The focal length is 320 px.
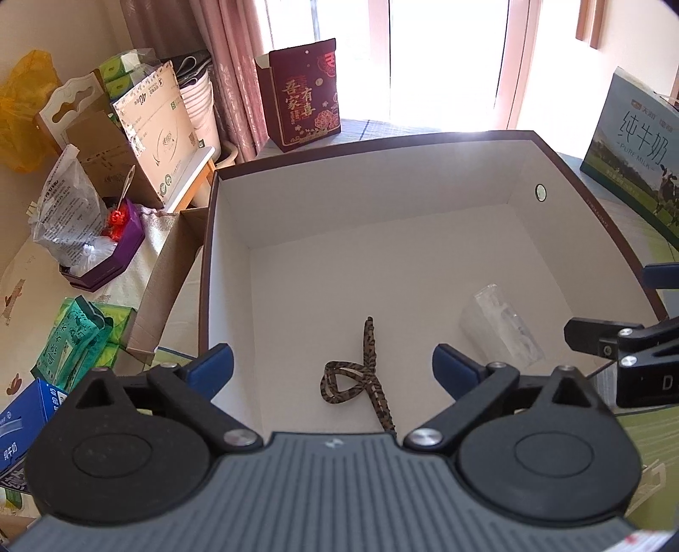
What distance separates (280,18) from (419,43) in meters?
0.682

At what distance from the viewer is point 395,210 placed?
1.159 ft

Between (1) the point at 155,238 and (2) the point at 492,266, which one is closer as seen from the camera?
(2) the point at 492,266

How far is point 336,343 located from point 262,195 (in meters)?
0.158

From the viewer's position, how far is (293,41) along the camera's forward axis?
124.7cm

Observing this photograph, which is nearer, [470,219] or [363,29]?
[470,219]

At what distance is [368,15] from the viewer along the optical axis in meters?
1.154

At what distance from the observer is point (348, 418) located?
9.59 inches

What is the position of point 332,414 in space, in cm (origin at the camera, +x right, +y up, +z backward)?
(-0.3, -12.0, -24.7)

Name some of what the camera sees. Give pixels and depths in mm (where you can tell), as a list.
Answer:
- purple tray (106, 255): 691 mm
- leopard-print hair band (361, 374)
- milk carton (637, 149)
- dark red gift box (304, 94): 398 mm
- clear plastic packet (501, 325)

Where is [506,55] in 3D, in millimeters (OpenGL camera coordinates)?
(816, 1022, -1077)

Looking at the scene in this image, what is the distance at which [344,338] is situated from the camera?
0.288 meters

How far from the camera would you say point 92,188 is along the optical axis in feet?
2.376

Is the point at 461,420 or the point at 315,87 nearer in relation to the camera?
the point at 461,420

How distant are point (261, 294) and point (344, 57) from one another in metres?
1.596

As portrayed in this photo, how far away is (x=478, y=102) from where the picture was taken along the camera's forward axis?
1.373 meters

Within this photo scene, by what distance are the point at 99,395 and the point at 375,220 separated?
32.6 centimetres

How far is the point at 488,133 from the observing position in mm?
284
